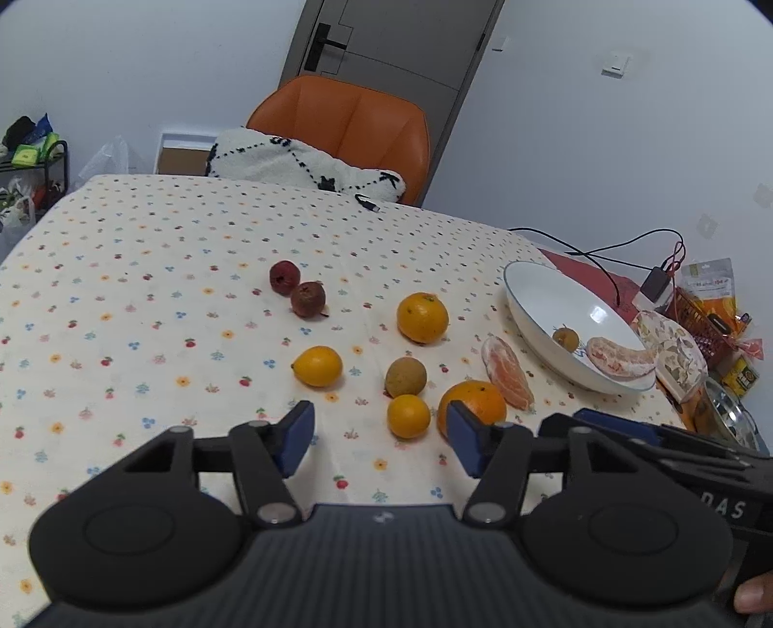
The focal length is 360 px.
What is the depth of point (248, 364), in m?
0.21
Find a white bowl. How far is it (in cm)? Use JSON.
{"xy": [541, 309], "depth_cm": 39.3}
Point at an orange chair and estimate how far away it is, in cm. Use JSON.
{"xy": [346, 121], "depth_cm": 85.8}
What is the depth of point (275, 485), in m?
0.07
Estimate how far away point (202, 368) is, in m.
0.19
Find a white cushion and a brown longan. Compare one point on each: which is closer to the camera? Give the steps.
White cushion: pixel (300, 164), depth ≈ 76.7 cm
Brown longan: pixel (406, 377), depth ≈ 21.9 cm
Comparison: 21.9 < 76.7
Answer: brown longan
